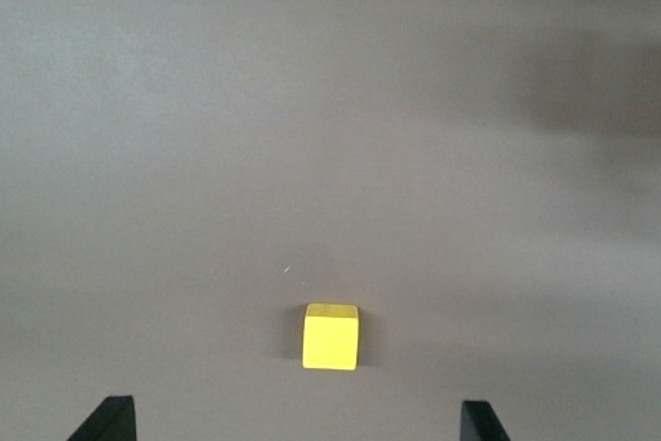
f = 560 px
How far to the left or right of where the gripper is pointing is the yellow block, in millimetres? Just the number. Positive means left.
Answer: -6
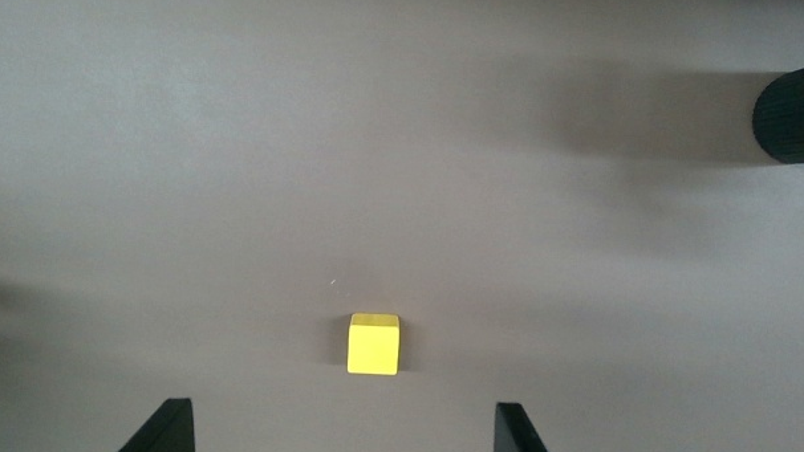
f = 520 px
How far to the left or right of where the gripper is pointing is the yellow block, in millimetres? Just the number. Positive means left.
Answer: -6
